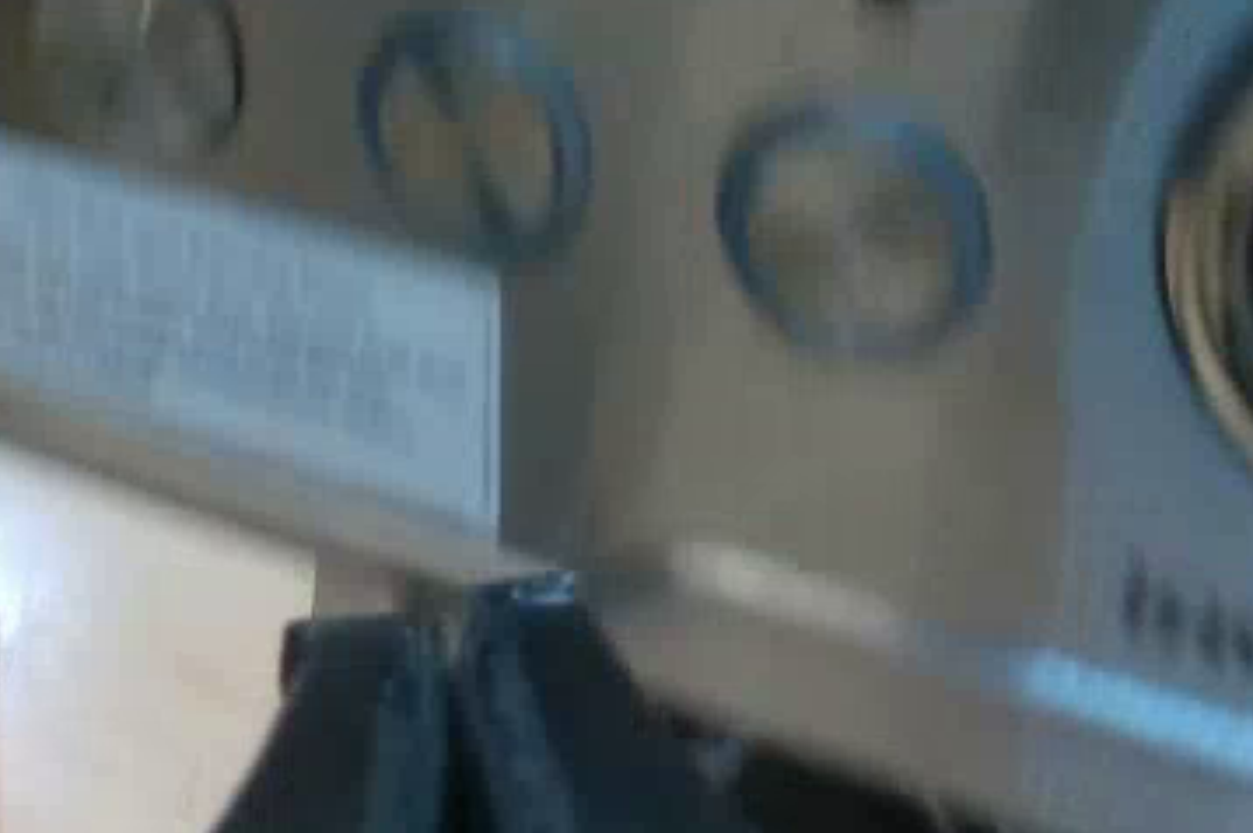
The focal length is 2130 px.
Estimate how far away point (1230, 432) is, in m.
0.147
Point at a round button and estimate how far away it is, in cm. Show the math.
Location: (852, 218)
Edge pixels: (722, 231), (985, 231)
Span in the image = 985 - 722 = 263 px
Real span ≈ 1.9 cm
Distance = focal length · real span / span in the image = 2130 · 1.9 / 263 = 15.4 cm
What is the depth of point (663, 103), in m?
0.155
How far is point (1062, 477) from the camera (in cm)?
15.5
